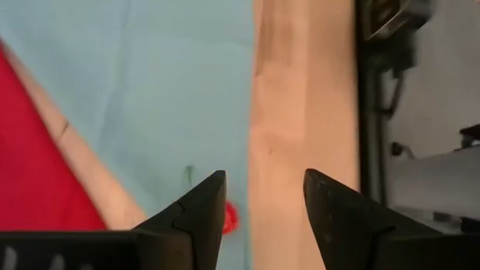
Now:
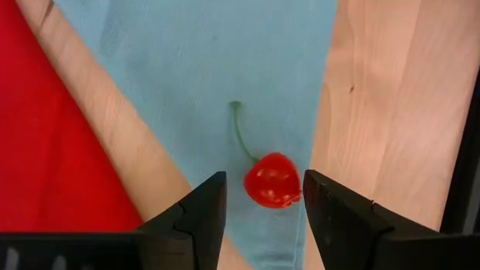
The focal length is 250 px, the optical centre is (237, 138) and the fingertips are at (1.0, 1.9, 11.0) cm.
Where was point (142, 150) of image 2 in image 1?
[126, 213]
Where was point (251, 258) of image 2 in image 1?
out of view
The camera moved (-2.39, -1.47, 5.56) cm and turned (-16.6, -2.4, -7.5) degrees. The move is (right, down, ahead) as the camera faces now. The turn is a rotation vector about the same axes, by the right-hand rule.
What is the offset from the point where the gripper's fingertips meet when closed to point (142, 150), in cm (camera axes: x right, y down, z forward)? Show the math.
Same point in image 1: (126, 213)
Lens distortion: small
Without the rotation = (126, 213) rotated by (16.6, 2.4, 7.5) degrees = (138, 125)
Parallax in y = 125 − 150 = -25 px
Pixels from centre = 125 − 138 = -13 px
Depth = (focal length × move down − pixels from centre × move ahead) / parallax = (250 × (-1.47) − (-13) × 5.56) / (-25) = (-367.5 − (-72.28)) / (-25) = -295.22 / (-25) = 11.8 cm
Right of the camera = (x − centre x) × depth / focal length = (142 − 237) × 11.8 / 250 = -4.5 cm
Down from the camera = (y − centre y) × depth / focal length = (150 − 138) × 11.8 / 250 = 0.6 cm
Offset = (right, down, depth) − fingertips = (-4.5, 0.6, 11.8) − (1.0, 1.9, 11.0) = (-5.5, -1.3, 0.8) cm
Between the fingers? no
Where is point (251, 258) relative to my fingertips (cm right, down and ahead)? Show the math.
Same point in image 1: out of view, so can't triangulate
Depth by eye ≈ 11.1 cm
Right of the camera = (x − centre x) × depth / focal length = (251 − 237) × 11.1 / 250 = 0.6 cm
Down from the camera = (y − centre y) × depth / focal length = (258 − 138) × 11.1 / 250 = 5.3 cm
Offset = (right, down, depth) − fingertips = (0.6, 5.3, 11.1) − (1.0, 1.9, 11.0) = (-0.4, 3.4, 0.1) cm
Between the fingers? no
